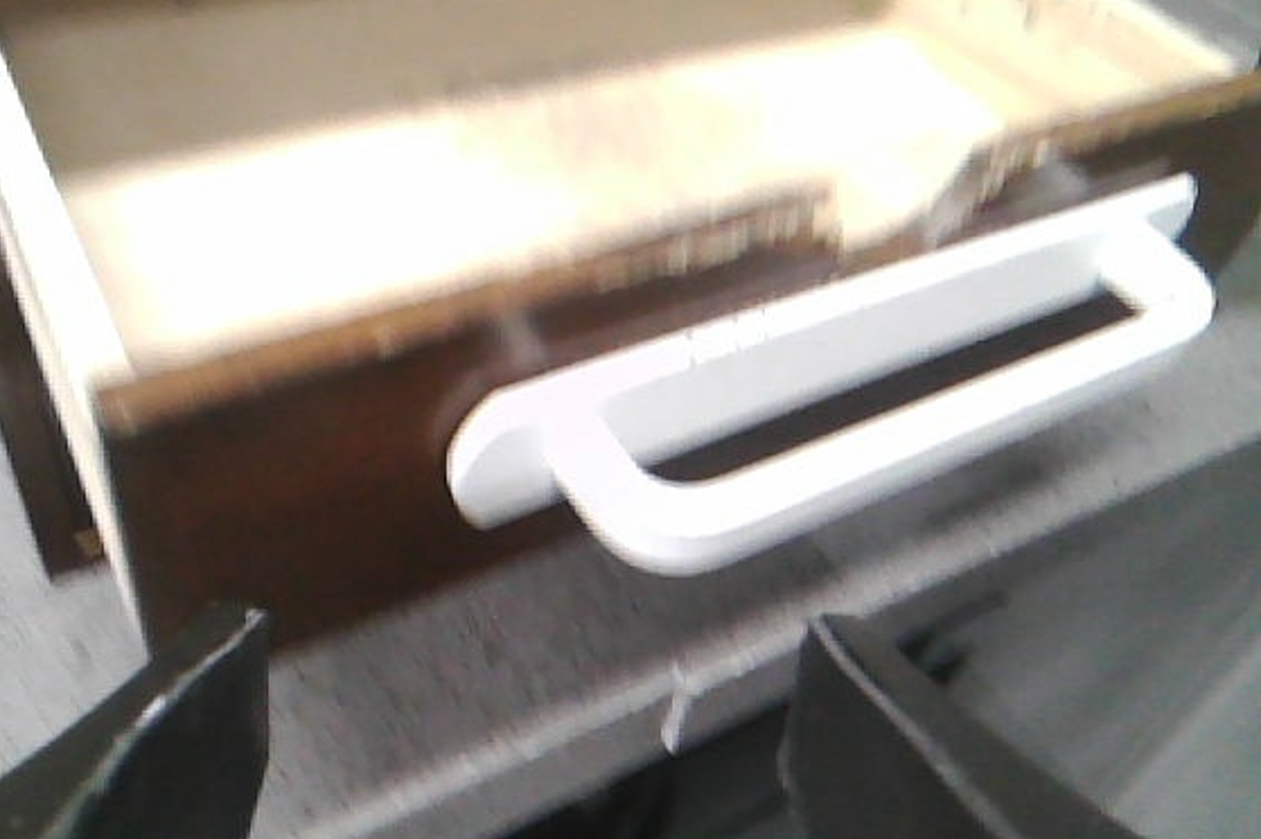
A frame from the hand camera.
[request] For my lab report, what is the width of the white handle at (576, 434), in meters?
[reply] 0.042 m.
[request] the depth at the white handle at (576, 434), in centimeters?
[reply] 19.9 cm.
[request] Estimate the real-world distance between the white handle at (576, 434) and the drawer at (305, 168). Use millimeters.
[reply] 159 mm.
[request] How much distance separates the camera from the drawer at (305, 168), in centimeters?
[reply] 32.1 cm.
